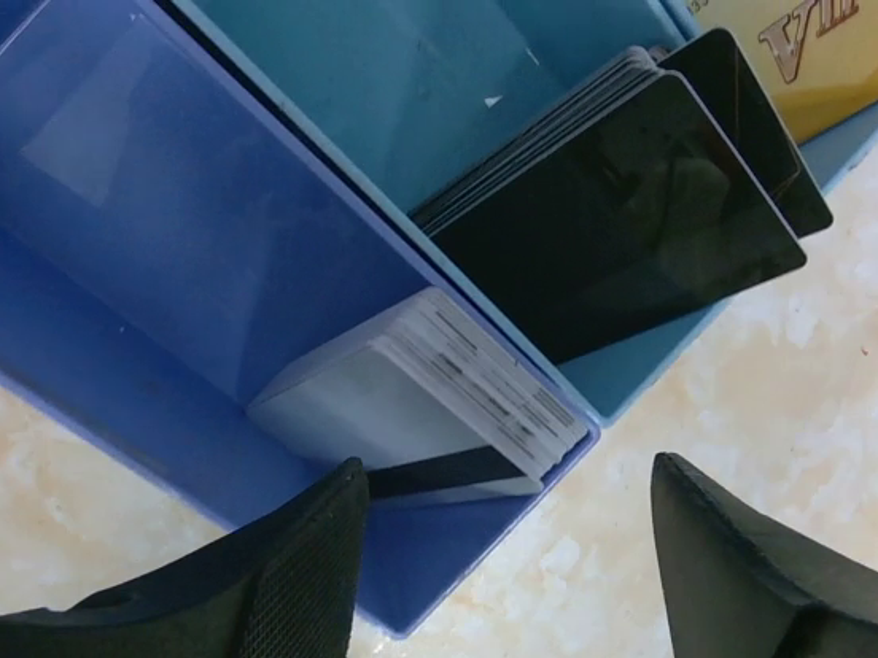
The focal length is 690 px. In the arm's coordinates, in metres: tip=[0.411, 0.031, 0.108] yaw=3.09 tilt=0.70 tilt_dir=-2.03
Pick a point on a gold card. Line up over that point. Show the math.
Gold card: at (837, 51)
Going straight down, the gripper lands at: (495, 450)
Error right in the picture ≈ 0.093 m
Error up in the picture ≈ 0.095 m
Picture right, in the arm's axes = (cos(yaw), sin(yaw)) = (cos(3.09), sin(3.09)) = (-0.999, 0.052)
Picture up, in the arm's axes = (-sin(yaw), cos(yaw)) = (-0.052, -0.999)
Move = error right × picture right + error up × picture up = 0.093 × (-0.999, 0.052) + 0.095 × (-0.052, -0.999) = (-0.098, -0.090) m
New position = tip + move = (0.411, 0.031) + (-0.098, -0.090) = (0.313, -0.059) m
Distance to move = √((-0.098)² + (-0.090)²) = 0.133 m
Lined up before the move (within 0.02 m)? 0.133 ≥ 0.02, so no
